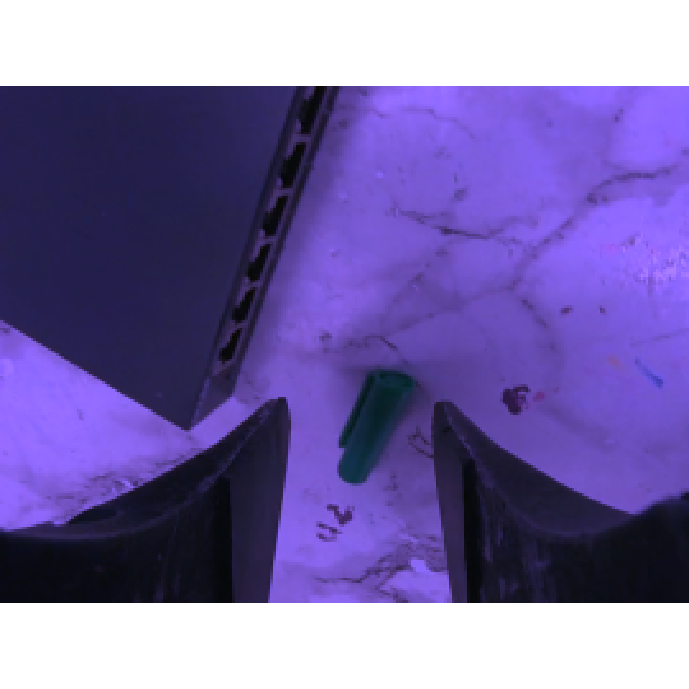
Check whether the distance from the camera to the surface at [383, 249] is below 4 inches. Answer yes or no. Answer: no
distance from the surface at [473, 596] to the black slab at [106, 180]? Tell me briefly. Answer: I'd say 5.3 inches.
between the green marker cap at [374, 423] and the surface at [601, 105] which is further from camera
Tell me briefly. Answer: The green marker cap at [374, 423], by depth.
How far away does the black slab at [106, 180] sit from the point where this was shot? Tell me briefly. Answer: Close to 5.7 inches.
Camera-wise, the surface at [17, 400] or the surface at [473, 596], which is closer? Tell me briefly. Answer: Looks like the surface at [473, 596].
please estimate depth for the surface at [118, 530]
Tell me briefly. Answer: The surface at [118, 530] sits about 2.5 inches away.
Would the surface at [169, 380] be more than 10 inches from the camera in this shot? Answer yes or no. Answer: no
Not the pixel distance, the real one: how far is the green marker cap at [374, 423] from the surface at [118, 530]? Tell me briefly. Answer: Estimated: 4.2 inches.
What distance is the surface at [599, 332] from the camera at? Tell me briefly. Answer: The depth is 5.4 inches.
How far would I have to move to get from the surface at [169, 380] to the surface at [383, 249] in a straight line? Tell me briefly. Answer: It comes to 3.0 inches.
